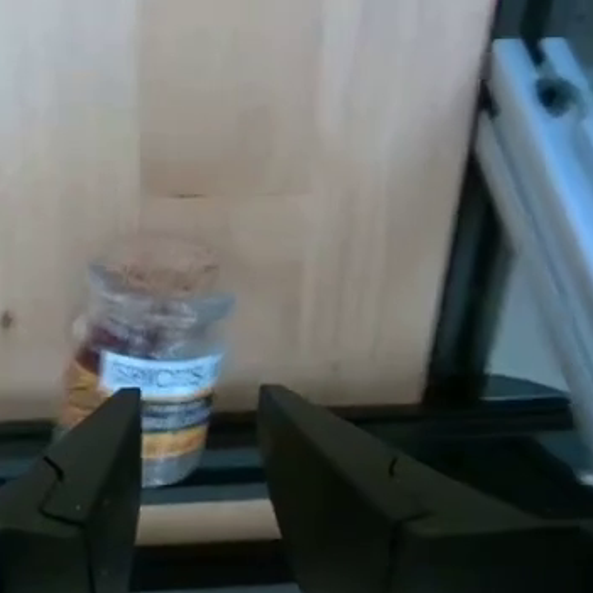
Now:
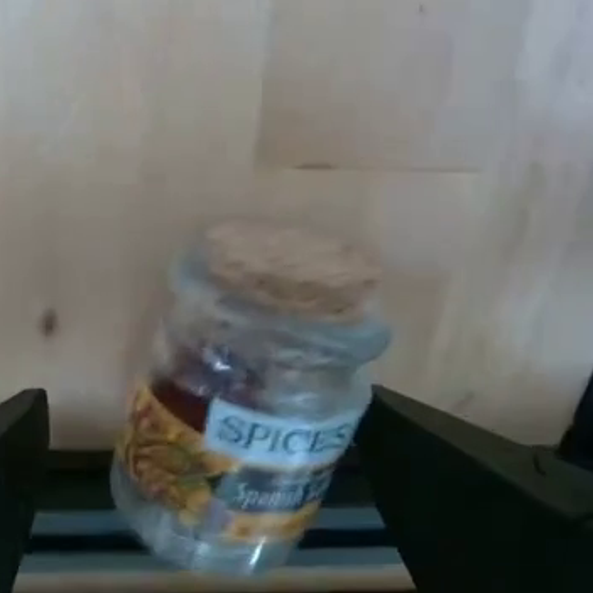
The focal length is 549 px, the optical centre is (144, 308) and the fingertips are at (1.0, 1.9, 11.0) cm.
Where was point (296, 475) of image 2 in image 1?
[181, 403]
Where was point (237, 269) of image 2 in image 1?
[118, 265]
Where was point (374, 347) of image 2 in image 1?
[220, 309]
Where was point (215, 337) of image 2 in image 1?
[111, 313]
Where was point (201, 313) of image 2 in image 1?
[102, 299]
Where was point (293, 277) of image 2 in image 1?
[153, 267]
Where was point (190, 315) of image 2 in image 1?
[96, 302]
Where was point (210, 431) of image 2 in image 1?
[107, 375]
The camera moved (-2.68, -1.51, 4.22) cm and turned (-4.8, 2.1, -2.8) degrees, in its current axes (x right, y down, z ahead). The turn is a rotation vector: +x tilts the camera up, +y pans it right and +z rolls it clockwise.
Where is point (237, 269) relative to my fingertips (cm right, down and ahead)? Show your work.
Match in image 1: (118, 265)
Lens distortion: small
Corrected for the turn = (118, 265) rotated by (4.8, -2.1, 2.8) degrees = (101, 216)
Shift in x = 101 - 237 = -136 px
Pixels from centre = 101 - 144 = -43 px
Depth = (focal length × move right - pixels from centre × move ahead) / shift = (549 × (-2.68) - (-43) × 4.22) / (-136) = (-1471.32 - (-181.46)) / (-136) = -1289.86 / (-136) = 9.5 cm
Right of the camera = (x - centre x) × depth / focal length = (237 - 144) × 9.5 / 549 = 1.6 cm
Down from the camera = (y - centre y) × depth / focal length = (269 - 308) × 9.5 / 549 = -0.7 cm
Offset = (right, down, depth) - fingertips = (1.6, -0.7, 9.5) - (1.0, 1.9, 11.0) = (0.6, -2.6, -1.5) cm
Is that point where the fingertips would close? no
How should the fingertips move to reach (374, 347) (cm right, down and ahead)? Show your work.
Match in image 1: (220, 309)
Lens distortion: small
Corrected for the turn = (220, 309) rotated by (4.8, -2.1, 2.8) degrees = (201, 266)
Shift in x = 201 - 374 = -173 px
Pixels from centre = 201 - 144 = 57 px
Depth = (focal length × move right - pixels from centre × move ahead) / shift = (549 × (-2.68) - 57 × 4.22) / (-173) = (-1471.32 - 240.54) / (-173) = -1711.86 / (-173) = 9.9 cm
Right of the camera = (x - centre x) × depth / focal length = (374 - 144) × 9.9 / 549 = 4.1 cm
Down from the camera = (y - centre y) × depth / focal length = (347 - 308) × 9.9 / 549 = 0.7 cm
Offset = (right, down, depth) - fingertips = (4.1, 0.7, 9.9) - (1.0, 1.9, 11.0) = (3.1, -1.2, -1.1) cm
Is that point where the fingertips would close? maybe
